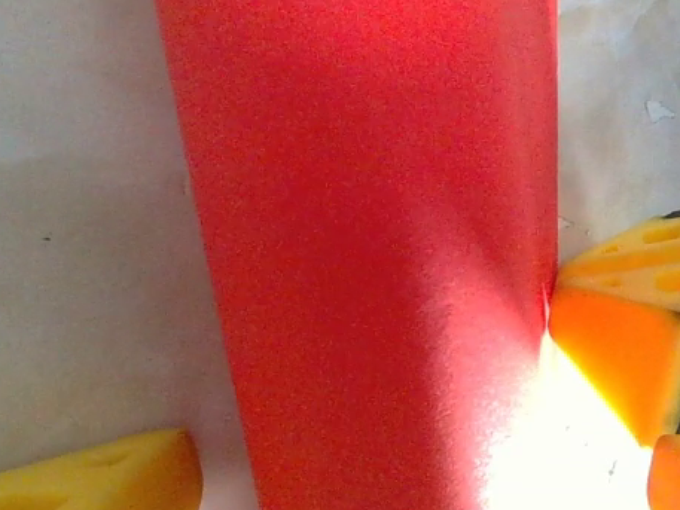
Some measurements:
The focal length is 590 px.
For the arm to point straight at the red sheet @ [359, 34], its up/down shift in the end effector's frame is 6.2 cm up.
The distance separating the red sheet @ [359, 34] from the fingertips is 6.9 cm.
